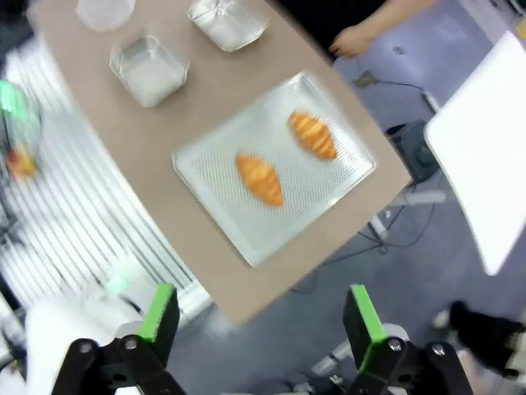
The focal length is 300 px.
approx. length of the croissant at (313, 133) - 126 millimeters
